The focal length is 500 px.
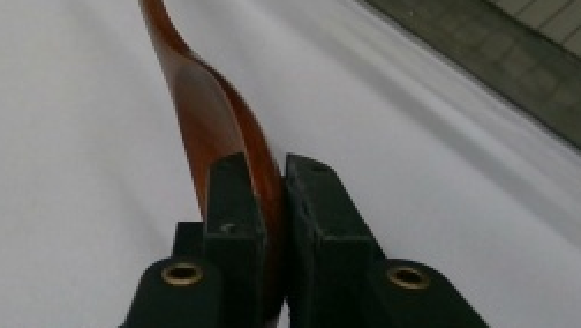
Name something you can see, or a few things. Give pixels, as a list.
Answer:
- wooden spoon (171, 63)

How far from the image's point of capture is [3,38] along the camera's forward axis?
0.203 meters

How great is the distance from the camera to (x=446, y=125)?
0.190 metres

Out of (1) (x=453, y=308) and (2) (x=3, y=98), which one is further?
(2) (x=3, y=98)

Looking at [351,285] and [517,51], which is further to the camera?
[517,51]

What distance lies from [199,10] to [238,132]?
0.126 metres

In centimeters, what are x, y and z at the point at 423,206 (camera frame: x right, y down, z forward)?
(4.2, 1.4, 17.2)

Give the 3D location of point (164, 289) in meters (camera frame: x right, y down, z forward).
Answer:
(-0.017, 0.017, 0.064)

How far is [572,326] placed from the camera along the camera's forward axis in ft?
0.509

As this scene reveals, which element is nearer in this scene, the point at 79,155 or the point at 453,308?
the point at 453,308

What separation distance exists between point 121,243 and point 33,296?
3.1 cm

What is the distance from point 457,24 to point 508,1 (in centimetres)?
4.8

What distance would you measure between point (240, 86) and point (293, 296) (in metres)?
0.123

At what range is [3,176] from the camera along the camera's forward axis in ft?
0.553

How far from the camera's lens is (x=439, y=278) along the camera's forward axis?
0.238 ft

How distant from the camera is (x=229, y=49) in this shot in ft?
0.670

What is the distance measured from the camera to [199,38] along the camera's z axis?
0.680ft

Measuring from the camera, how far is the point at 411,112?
192mm
